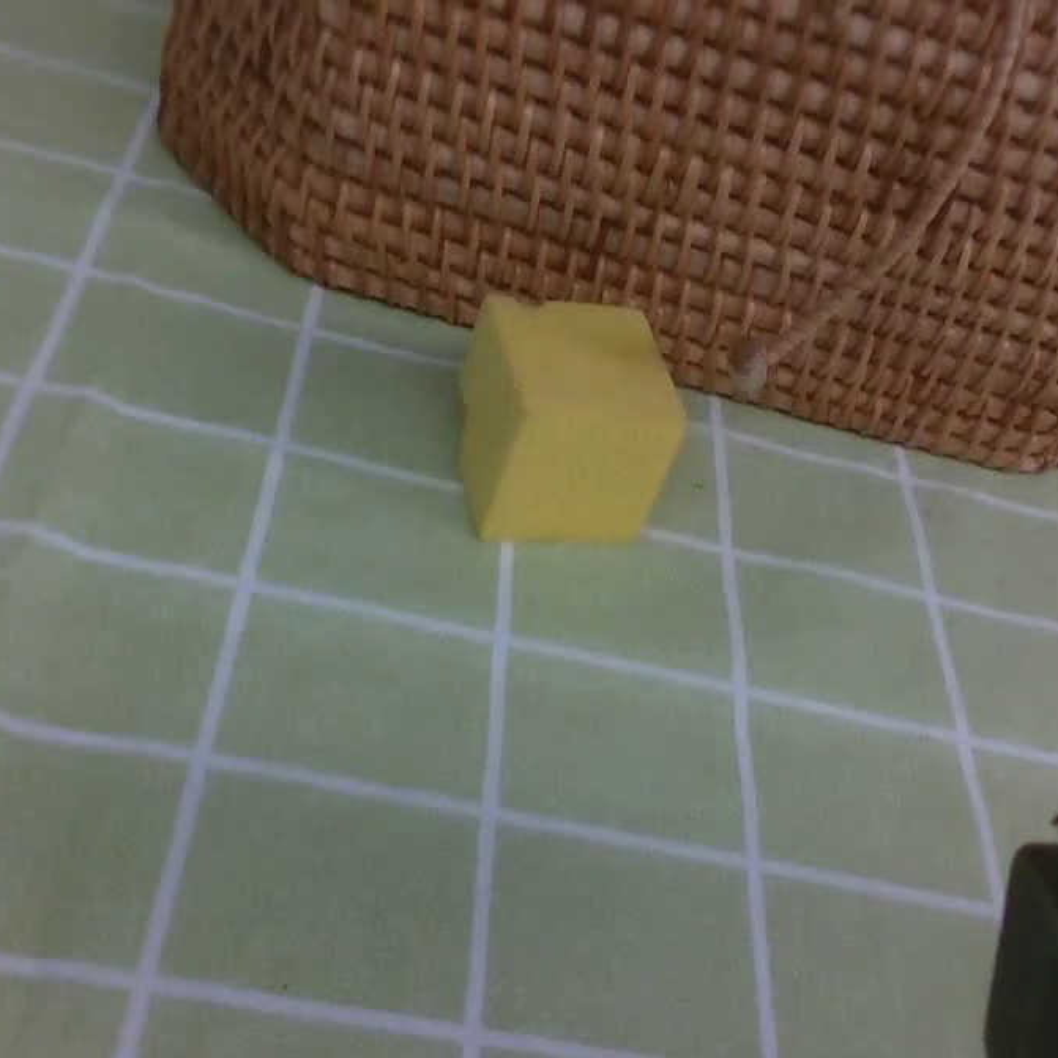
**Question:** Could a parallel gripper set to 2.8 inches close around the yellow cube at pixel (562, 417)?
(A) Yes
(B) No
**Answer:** A

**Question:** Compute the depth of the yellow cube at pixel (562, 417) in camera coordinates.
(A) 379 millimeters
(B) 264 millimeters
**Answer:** B

